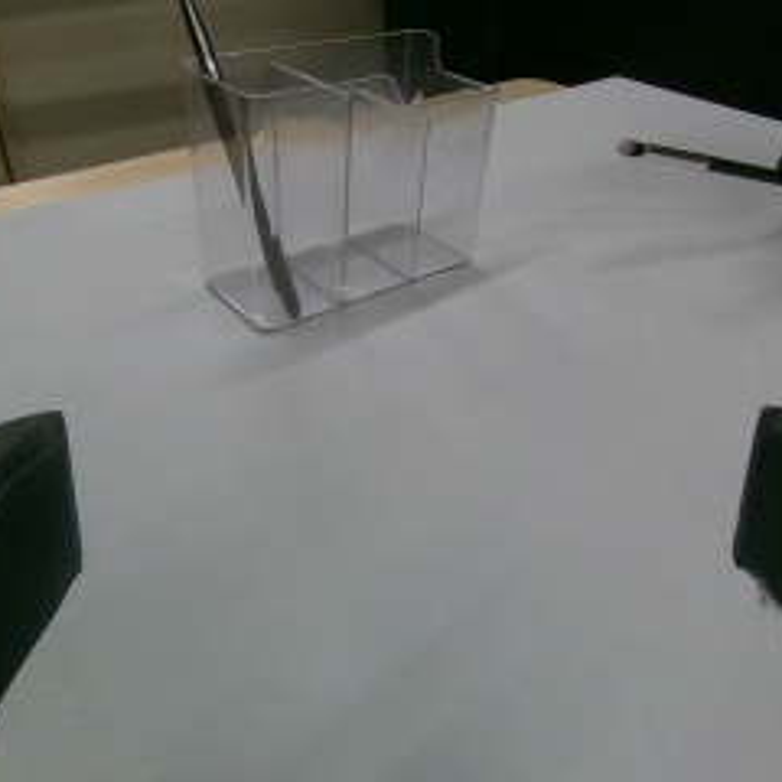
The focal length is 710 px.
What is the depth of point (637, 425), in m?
0.266
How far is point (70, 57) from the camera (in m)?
1.388
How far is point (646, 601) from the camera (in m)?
0.203
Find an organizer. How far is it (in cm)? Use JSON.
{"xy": [356, 144], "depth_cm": 28.0}
